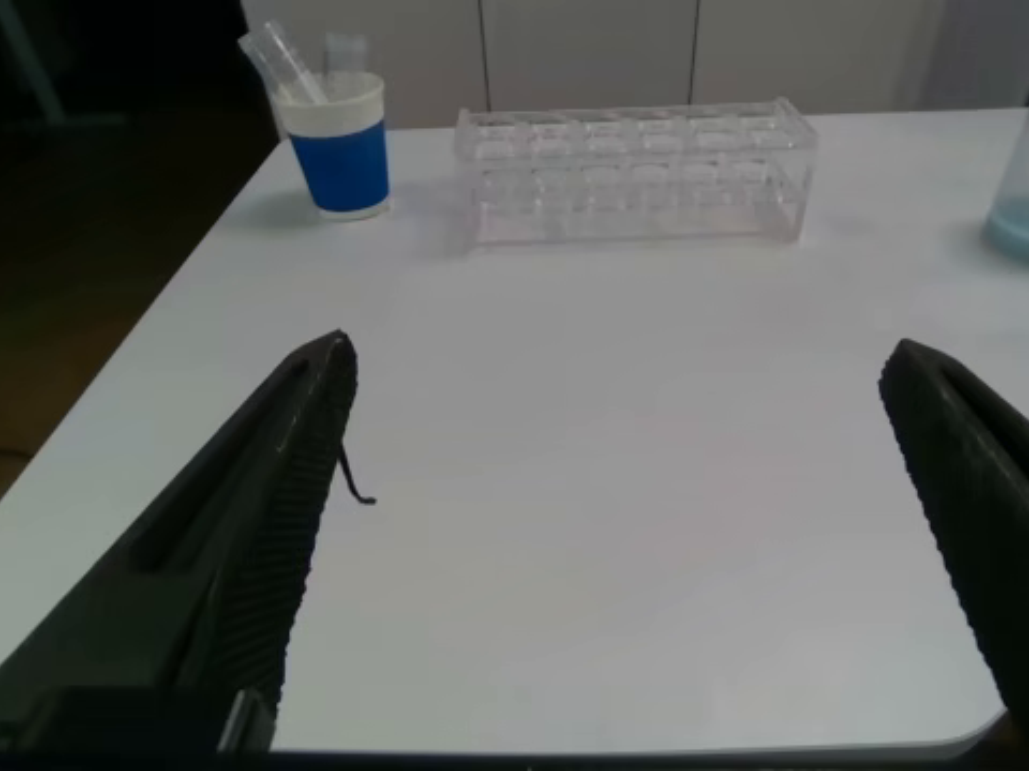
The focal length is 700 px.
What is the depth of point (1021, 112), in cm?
65.4
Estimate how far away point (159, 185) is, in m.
2.46
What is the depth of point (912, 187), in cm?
54.4
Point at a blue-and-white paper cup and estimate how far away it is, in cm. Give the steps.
Location: (335, 129)
Edge pixels: (325, 85), (378, 213)
Size in the image = sqrt((378 - 325)**2 + (213 - 85)**2) = 139 px
Physical size ~ 10.2 cm
Distance = focal length * physical size / size in the image = 700 * 10.2 / 139 = 51.4 cm
